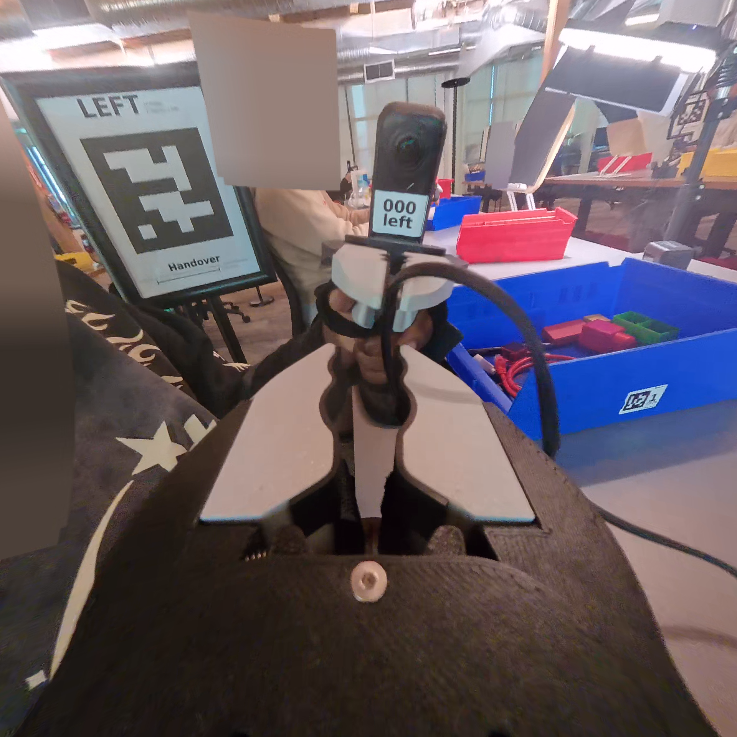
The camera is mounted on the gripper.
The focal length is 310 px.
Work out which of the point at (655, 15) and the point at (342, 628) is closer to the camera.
I'd say the point at (342, 628).
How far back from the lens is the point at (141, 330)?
It's roughly 32.0 centimeters from the lens.
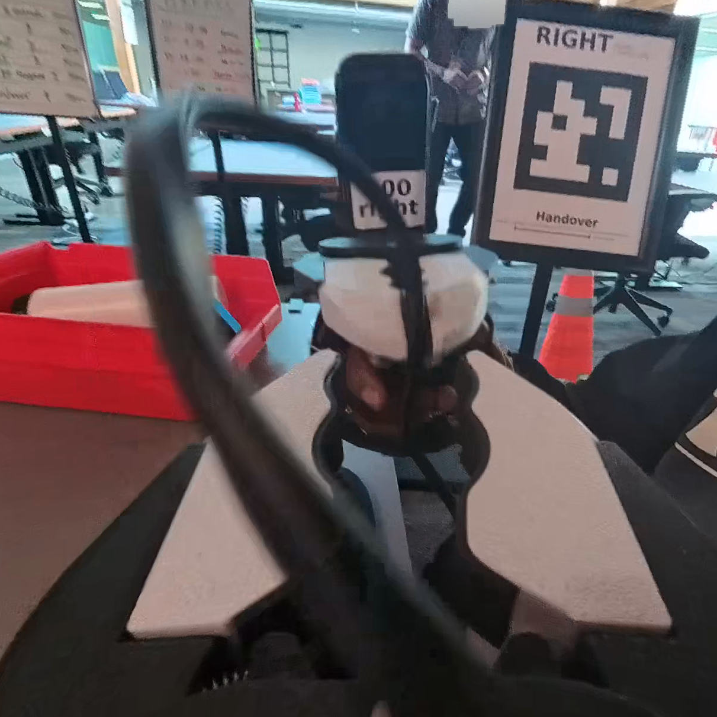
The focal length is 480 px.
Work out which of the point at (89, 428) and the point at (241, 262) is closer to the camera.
I'd say the point at (89, 428).
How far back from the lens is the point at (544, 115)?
It's roughly 59.7 centimeters from the lens.
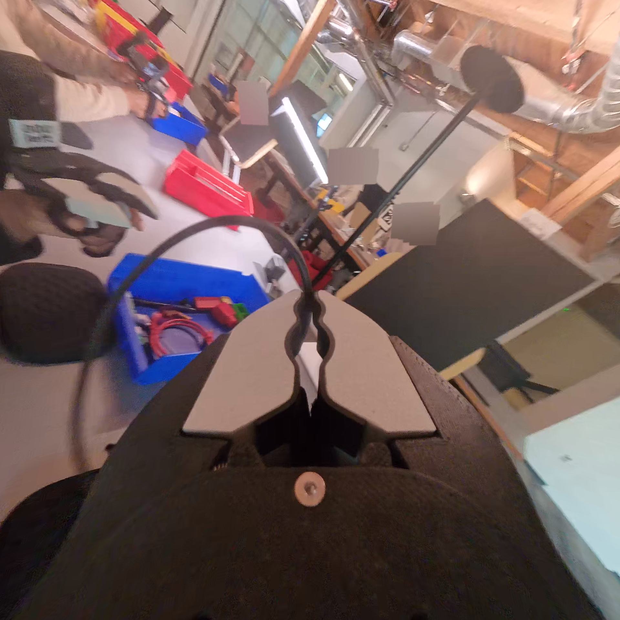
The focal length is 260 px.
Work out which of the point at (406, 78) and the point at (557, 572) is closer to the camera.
I'd say the point at (557, 572).
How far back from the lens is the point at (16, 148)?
It's roughly 27.1 centimeters from the lens.
